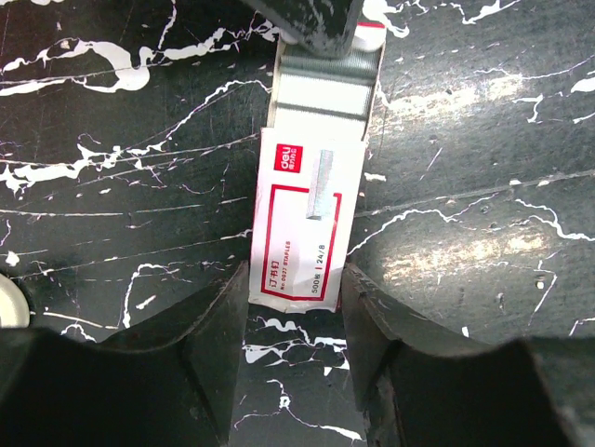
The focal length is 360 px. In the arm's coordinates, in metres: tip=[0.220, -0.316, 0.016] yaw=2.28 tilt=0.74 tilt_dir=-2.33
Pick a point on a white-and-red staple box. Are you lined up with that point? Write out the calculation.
White-and-red staple box: at (302, 224)
Going straight down, the gripper lands at: (294, 273)
Gap right in the picture ≈ 0.004 m
Gap up in the picture ≈ 0.022 m
Picture right, in the arm's axes = (cos(yaw), sin(yaw)) = (cos(2.28), sin(2.28)) = (-0.651, 0.759)
Picture up, in the arm's axes = (-sin(yaw), cos(yaw)) = (-0.759, -0.651)
Move = gap right × picture right + gap up × picture up = 0.004 × (-0.651, 0.759) + 0.022 × (-0.759, -0.651) = (-0.019, -0.011) m
Goal = tip + move = (0.220, -0.316) + (-0.019, -0.011) = (0.201, -0.327) m
Distance to move = √((-0.019)² + (-0.011)²) = 0.022 m
Lined up (within 0.02 m)? 0.022 ≥ 0.02, so no
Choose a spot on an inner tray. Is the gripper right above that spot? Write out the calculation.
Inner tray: at (325, 84)
Going straight down, the gripper lands at: (294, 273)
Gap right in the picture ≈ 0.011 m
Gap up in the picture ≈ 0.075 m
Picture right, in the arm's axes = (cos(yaw), sin(yaw)) = (cos(2.28), sin(2.28)) = (-0.651, 0.759)
Picture up, in the arm's axes = (-sin(yaw), cos(yaw)) = (-0.759, -0.651)
Move = gap right × picture right + gap up × picture up = 0.011 × (-0.651, 0.759) + 0.075 × (-0.759, -0.651) = (-0.064, -0.040) m
Goal = tip + move = (0.220, -0.316) + (-0.064, -0.040) = (0.156, -0.356) m
Distance to move = √((-0.064)² + (-0.040)²) = 0.075 m
Lined up (within 0.02 m)? 0.075 ≥ 0.02, so no
